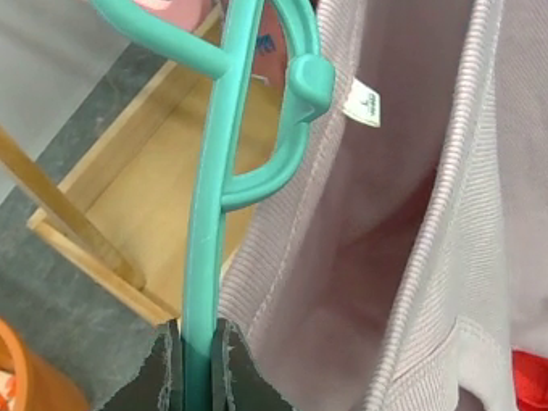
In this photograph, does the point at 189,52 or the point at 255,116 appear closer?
the point at 189,52

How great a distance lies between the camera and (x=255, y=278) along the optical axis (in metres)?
0.17

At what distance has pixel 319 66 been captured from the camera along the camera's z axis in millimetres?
143

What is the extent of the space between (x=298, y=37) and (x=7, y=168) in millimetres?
353

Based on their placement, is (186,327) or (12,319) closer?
(186,327)

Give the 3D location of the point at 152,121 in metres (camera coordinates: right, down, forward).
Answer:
(-0.143, -0.097, 0.735)

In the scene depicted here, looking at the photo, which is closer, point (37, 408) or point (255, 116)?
point (37, 408)

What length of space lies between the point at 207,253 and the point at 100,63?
0.75m

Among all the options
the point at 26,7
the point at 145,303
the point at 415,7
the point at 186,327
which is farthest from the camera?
the point at 26,7

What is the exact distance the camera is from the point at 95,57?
814mm

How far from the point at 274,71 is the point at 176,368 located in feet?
1.57

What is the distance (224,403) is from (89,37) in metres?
0.78

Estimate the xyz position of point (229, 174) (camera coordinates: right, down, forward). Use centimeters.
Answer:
(-1.0, -0.7, 14.0)

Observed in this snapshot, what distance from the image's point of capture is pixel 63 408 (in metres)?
0.51

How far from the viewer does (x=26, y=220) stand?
2.398 feet

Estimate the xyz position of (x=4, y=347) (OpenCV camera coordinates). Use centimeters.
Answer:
(-26.0, 13.6, 57.7)

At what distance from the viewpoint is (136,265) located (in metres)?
0.66

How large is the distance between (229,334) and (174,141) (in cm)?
61.9

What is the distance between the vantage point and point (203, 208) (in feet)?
0.44

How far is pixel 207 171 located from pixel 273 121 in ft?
1.92

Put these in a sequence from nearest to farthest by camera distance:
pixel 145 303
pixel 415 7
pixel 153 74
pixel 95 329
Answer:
pixel 415 7 < pixel 145 303 < pixel 95 329 < pixel 153 74

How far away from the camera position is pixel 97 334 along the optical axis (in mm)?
632

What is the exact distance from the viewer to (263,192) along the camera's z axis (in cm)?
14.5
